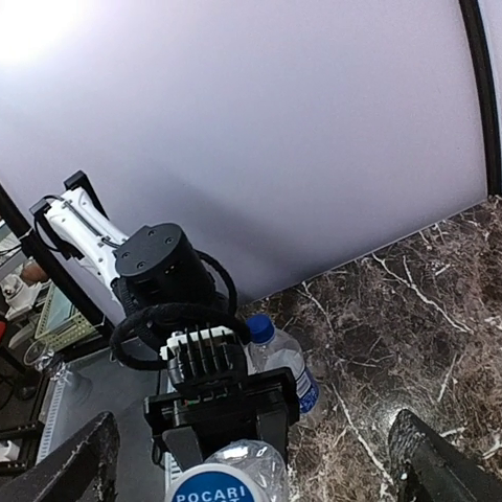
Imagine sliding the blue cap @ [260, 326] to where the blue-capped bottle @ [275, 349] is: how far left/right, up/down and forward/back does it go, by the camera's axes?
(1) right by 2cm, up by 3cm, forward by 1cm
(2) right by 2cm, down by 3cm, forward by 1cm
2

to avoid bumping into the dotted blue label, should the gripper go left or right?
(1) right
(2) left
1

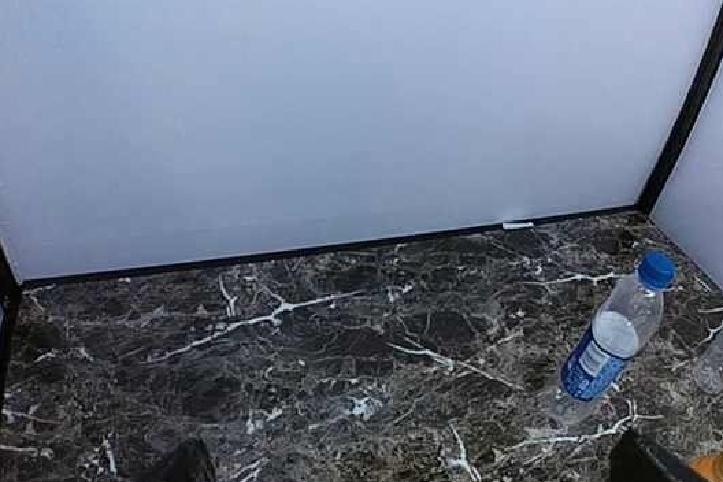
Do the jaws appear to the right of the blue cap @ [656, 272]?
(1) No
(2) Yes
1

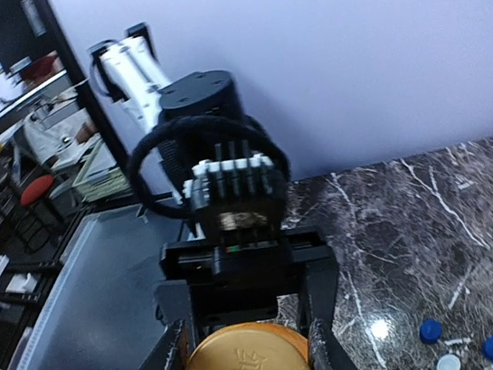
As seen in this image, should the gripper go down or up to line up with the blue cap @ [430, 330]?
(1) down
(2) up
1

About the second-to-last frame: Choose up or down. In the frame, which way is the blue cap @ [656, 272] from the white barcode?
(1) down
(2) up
2

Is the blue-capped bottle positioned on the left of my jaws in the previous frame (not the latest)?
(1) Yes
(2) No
2

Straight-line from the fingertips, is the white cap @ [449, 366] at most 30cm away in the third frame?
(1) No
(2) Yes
1

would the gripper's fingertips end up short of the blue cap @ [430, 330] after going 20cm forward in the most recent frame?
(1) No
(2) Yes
1

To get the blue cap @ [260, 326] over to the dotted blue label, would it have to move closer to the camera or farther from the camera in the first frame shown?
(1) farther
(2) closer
2

